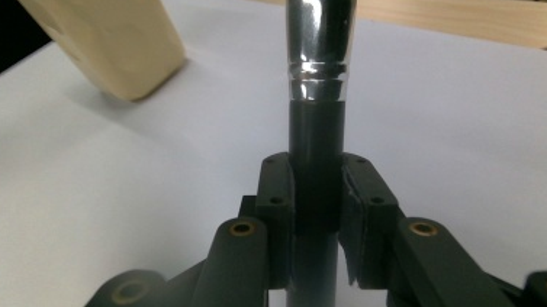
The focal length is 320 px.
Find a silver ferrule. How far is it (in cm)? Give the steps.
Position in the image: (321, 5)
Endpoints: (289, 44), (348, 44)
Size in pixels = 348 - 289 = 59 px
True size ≈ 1.4 cm
Depth = focal length × true size / size in pixels = 320 × 1.4 / 59 = 7.6 cm
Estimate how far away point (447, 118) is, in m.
0.208
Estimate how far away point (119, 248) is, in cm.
20.0
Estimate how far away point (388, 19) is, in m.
0.323
